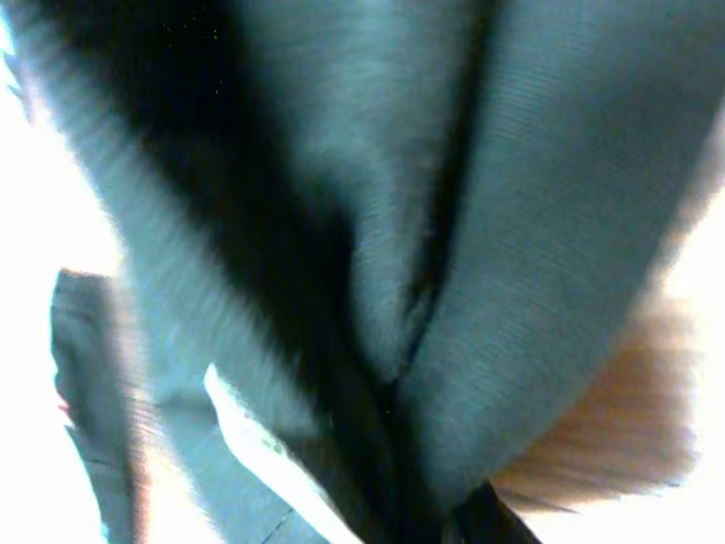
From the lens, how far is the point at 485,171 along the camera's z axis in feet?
0.47

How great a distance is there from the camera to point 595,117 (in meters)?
0.14

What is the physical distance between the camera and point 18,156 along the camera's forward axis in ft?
1.38

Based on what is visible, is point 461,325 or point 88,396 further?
point 88,396

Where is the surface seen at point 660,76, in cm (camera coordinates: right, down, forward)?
(8.4, -5.5, 13.0)

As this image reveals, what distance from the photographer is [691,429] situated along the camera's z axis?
14.6 cm

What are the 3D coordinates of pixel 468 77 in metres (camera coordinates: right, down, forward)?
(0.035, -0.064, 0.158)

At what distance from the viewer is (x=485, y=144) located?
0.15 metres

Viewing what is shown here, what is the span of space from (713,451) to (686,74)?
0.11 m

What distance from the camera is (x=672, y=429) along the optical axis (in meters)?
0.15

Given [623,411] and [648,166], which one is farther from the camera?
[623,411]

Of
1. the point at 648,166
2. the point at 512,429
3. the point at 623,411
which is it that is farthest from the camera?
the point at 623,411

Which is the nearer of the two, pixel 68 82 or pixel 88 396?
pixel 68 82

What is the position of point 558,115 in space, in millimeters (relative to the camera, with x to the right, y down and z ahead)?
(58, -46, 140)

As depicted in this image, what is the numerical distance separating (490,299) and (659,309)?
0.06 m

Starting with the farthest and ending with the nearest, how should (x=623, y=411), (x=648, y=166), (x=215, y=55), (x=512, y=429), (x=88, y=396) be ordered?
(x=88, y=396), (x=215, y=55), (x=623, y=411), (x=648, y=166), (x=512, y=429)

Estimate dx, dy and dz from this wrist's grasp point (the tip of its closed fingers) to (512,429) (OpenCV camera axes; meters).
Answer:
(0.028, 0.002, 0.015)

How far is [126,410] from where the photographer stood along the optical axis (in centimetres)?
38.0

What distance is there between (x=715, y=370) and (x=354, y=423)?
0.11m

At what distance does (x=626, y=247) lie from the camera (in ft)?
0.45

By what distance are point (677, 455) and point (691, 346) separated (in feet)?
0.12

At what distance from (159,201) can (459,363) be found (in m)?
0.10

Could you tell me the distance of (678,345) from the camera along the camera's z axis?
14.4 cm

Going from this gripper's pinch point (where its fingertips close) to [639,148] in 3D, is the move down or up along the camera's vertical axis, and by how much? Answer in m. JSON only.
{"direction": "up", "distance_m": 0.070}

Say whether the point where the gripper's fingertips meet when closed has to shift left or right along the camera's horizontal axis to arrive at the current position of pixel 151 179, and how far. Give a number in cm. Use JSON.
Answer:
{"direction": "left", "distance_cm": 7.3}

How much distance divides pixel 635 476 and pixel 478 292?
9.4 cm

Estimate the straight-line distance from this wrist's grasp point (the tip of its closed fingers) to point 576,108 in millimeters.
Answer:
108
